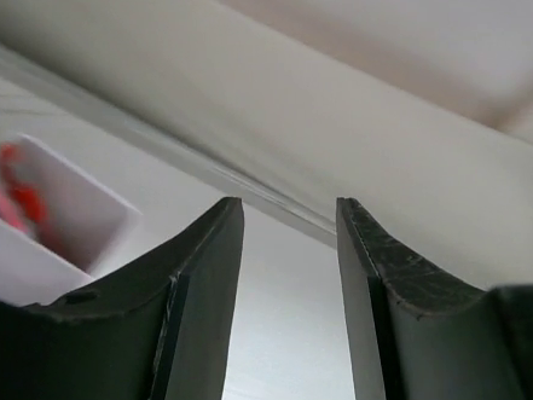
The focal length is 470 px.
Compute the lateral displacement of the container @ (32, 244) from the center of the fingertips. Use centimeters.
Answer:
left: 17.1 centimeters
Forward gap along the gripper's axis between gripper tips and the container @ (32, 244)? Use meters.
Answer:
roughly 0.064 meters
